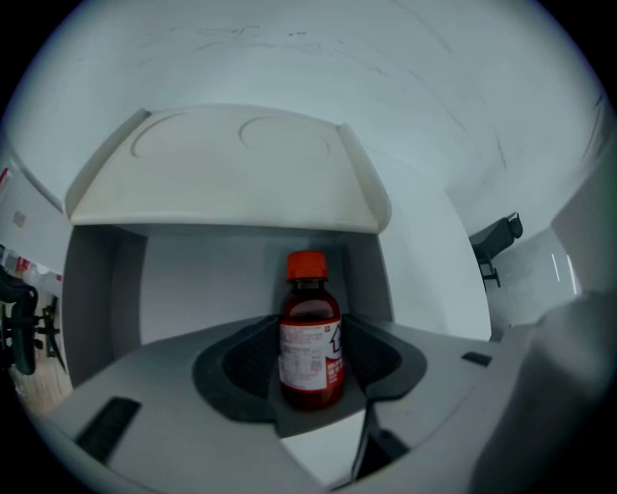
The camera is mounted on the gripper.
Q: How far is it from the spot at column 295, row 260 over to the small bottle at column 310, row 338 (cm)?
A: Around 5 centimetres, point to point.
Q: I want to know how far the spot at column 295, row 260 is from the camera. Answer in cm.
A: It's about 10 centimetres away.
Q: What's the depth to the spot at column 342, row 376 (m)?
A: It's 0.08 metres away.
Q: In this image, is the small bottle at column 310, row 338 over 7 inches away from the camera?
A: Nope
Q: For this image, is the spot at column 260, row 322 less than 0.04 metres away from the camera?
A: Nope
